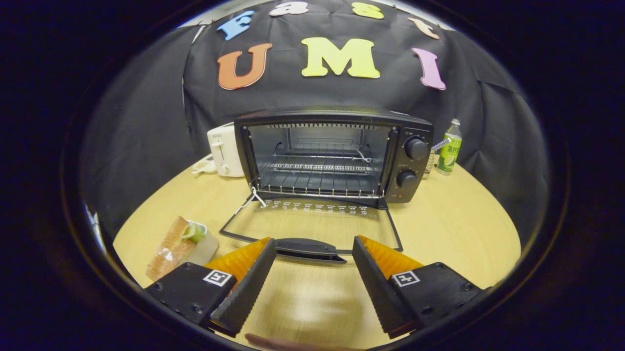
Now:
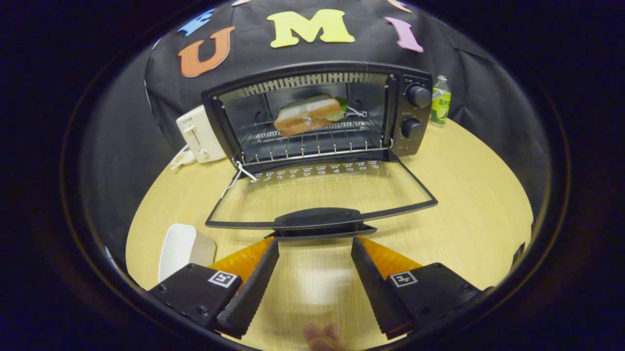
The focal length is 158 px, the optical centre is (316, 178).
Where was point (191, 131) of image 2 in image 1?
[218, 147]
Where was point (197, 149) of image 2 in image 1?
[219, 163]
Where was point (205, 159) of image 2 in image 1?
[225, 173]
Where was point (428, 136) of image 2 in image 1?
[429, 184]
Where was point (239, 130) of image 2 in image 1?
[260, 158]
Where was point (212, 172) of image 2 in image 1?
[229, 186]
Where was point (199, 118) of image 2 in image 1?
[228, 136]
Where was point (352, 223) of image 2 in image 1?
[329, 254]
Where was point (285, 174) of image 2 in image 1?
[290, 205]
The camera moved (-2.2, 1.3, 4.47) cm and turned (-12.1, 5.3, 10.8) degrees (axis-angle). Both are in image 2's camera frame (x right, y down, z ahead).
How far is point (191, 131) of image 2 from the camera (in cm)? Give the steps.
Same point in image 1: (218, 147)
Lens distortion: too large to triangulate
Depth: about 25.3 cm
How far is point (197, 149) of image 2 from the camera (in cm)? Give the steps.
Same point in image 1: (219, 163)
Lens distortion: too large to triangulate
Depth: about 29.5 cm
